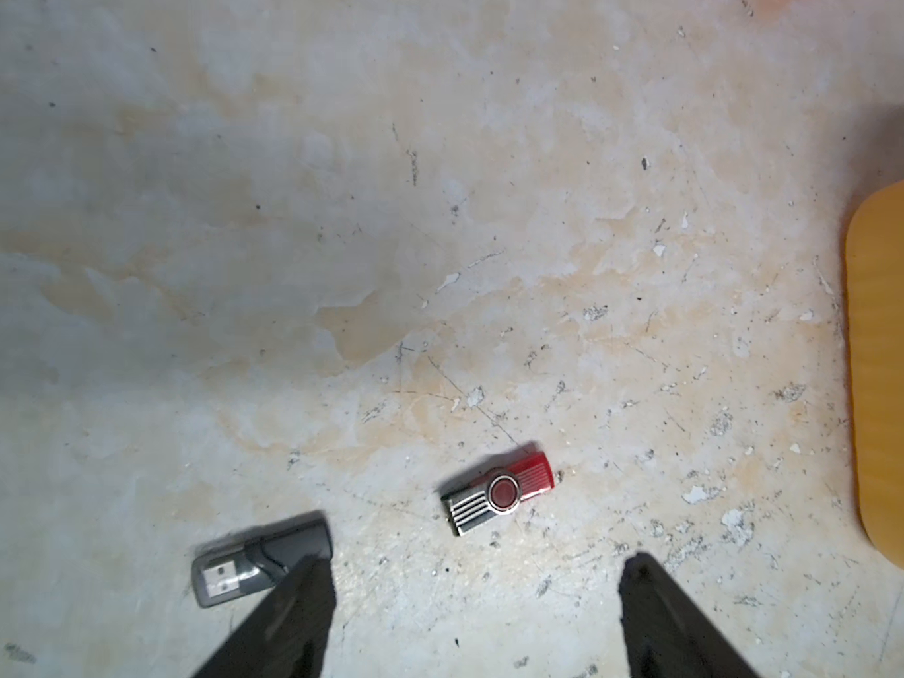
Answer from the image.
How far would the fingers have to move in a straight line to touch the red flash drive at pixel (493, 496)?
11.7 cm
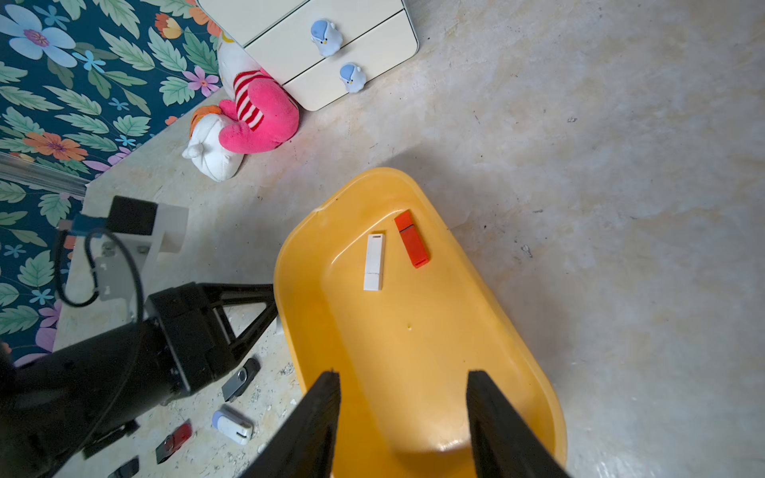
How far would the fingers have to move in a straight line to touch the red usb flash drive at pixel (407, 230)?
18.4 cm
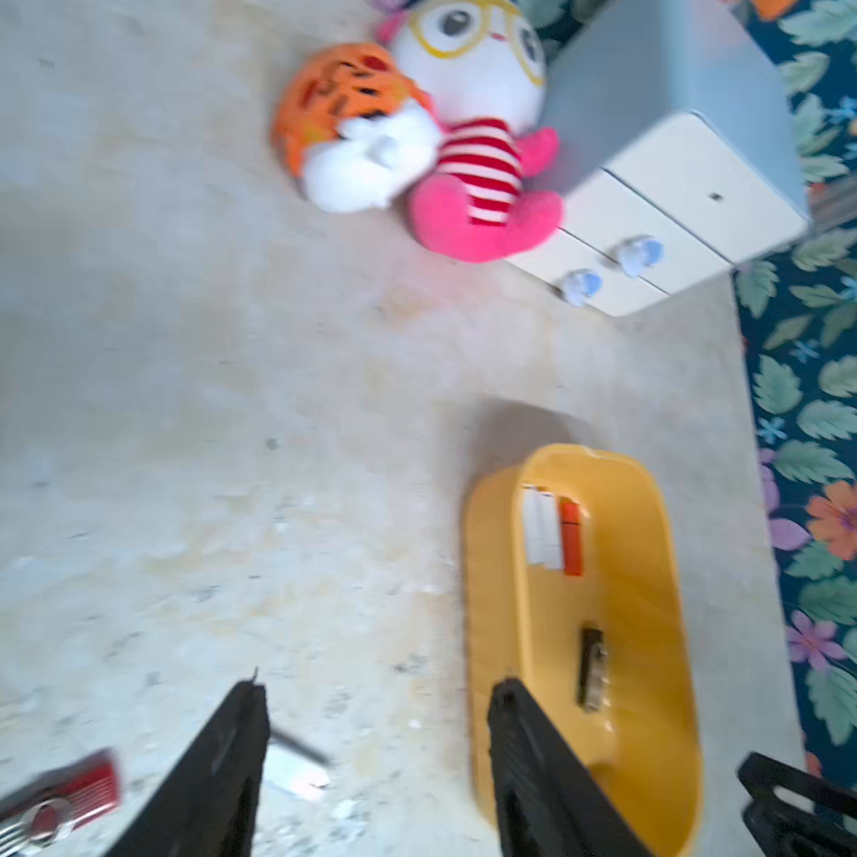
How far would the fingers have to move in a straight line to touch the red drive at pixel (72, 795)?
20.2 cm
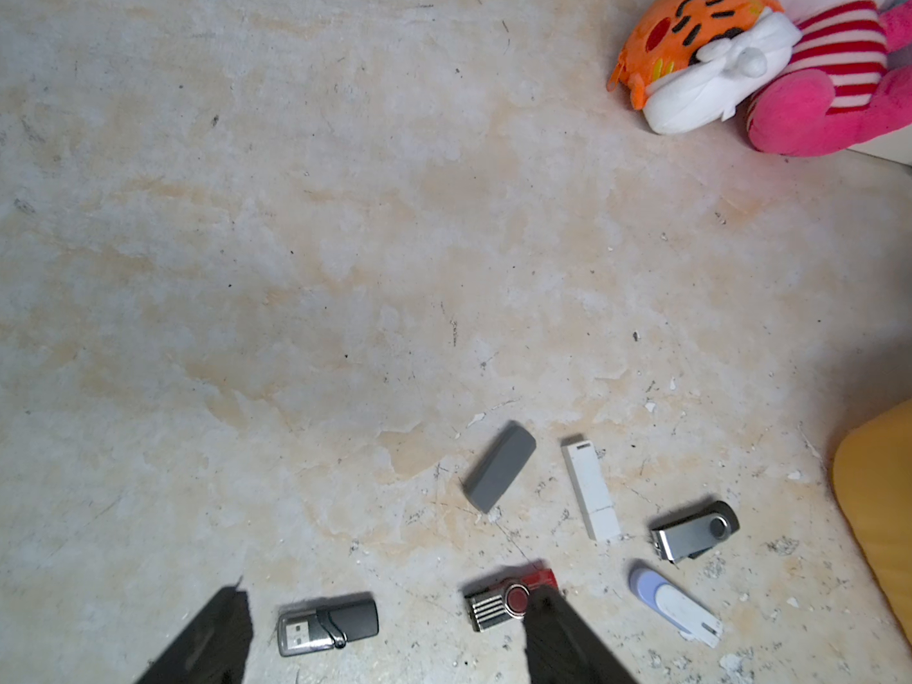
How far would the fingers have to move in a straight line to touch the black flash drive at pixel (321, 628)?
16.7 cm
